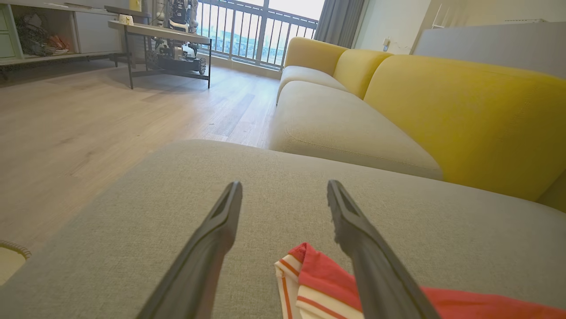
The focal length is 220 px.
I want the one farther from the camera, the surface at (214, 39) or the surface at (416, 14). The surface at (214, 39)
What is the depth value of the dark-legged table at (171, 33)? 169.5 centimeters
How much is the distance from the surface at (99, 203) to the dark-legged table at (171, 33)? 194.2 centimeters
